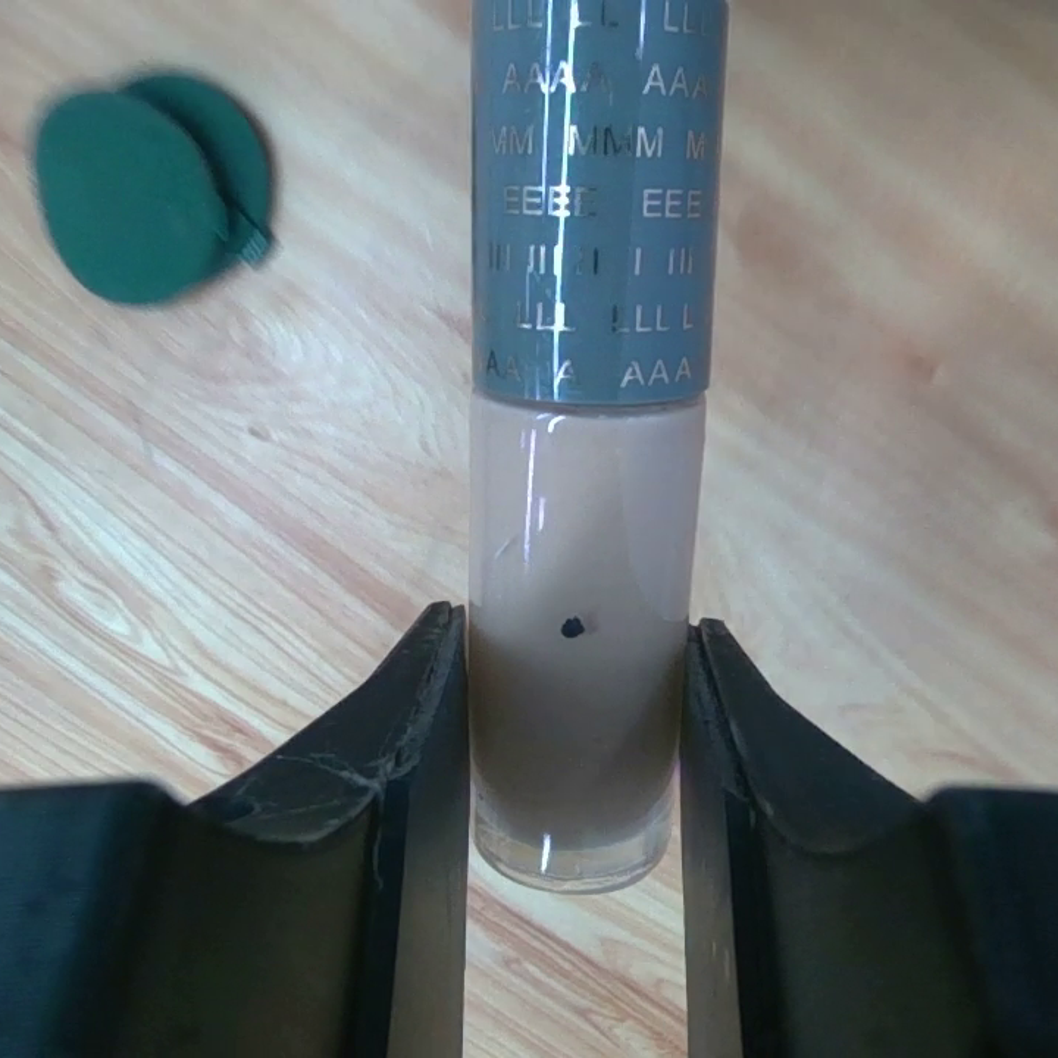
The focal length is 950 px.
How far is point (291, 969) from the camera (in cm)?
5.6
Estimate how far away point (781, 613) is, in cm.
25.6
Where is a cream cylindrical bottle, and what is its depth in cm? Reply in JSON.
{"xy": [597, 93], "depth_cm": 10.5}
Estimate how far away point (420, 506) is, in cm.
25.7
